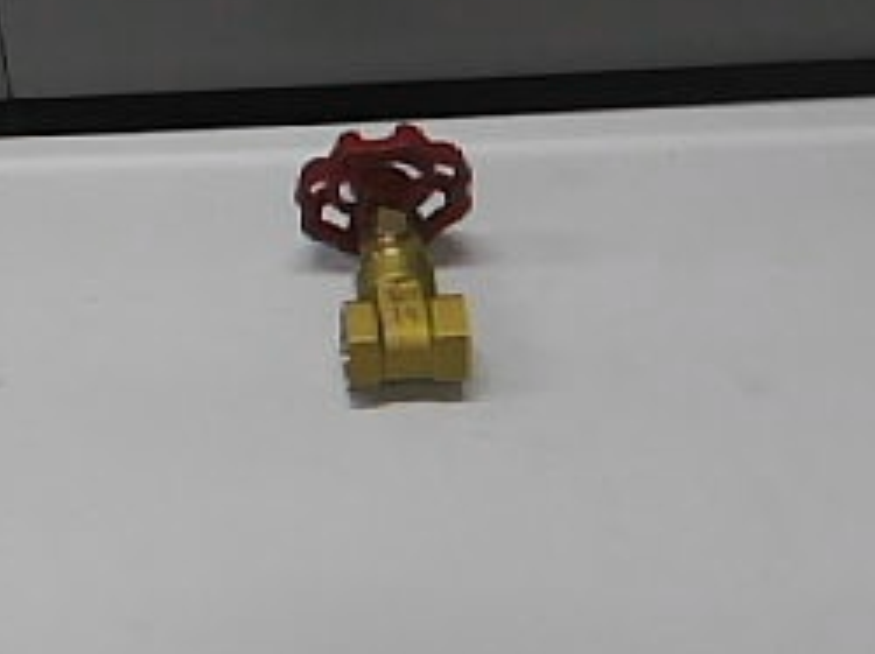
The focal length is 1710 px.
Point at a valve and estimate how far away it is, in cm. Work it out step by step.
Position in the image: (386, 194)
Opposite edges: (379, 136), (399, 384)
Apparent size = sqrt((399 - 379)^2 + (384 - 136)^2) = 249 px
Real size ≈ 7.2 cm
Depth = focal length * real size / apparent size = 1710 * 7.2 / 249 = 49.4 cm
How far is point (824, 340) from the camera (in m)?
0.493
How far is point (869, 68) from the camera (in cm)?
57.2
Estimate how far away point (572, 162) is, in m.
0.549
